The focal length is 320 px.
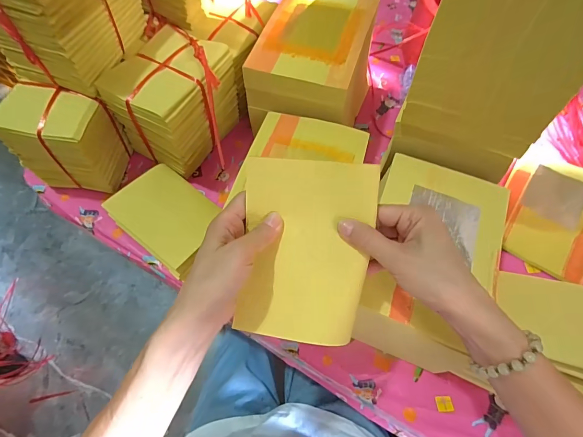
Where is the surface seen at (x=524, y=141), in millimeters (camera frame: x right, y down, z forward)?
(285, -94, 392)

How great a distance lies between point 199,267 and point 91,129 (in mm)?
331

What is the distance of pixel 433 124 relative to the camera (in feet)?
1.39

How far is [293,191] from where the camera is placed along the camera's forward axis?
292 millimetres

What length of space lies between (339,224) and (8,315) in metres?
1.44

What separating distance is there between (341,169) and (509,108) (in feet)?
0.78

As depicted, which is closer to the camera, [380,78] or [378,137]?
[378,137]

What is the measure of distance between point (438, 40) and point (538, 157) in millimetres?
420

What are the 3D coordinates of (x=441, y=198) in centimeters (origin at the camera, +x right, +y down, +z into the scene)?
(19.7, -2.6, 41.8)

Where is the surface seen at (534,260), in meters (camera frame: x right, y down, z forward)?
(0.389, 0.068, 0.513)

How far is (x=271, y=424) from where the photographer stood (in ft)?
1.71

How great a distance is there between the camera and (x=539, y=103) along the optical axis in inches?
13.75

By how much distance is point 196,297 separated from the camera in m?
0.24

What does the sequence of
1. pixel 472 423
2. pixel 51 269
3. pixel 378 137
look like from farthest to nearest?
pixel 51 269 > pixel 378 137 > pixel 472 423

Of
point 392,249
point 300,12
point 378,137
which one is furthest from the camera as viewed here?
point 378,137

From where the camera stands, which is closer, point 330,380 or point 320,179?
point 320,179

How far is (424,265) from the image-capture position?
25.3 centimetres

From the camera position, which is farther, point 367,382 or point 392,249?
point 367,382

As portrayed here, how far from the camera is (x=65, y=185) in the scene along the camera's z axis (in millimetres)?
528

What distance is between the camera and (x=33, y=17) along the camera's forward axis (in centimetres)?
35.9

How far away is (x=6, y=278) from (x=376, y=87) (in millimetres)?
1476

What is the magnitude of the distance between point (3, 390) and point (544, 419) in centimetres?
142.8

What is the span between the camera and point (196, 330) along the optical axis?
0.25 m
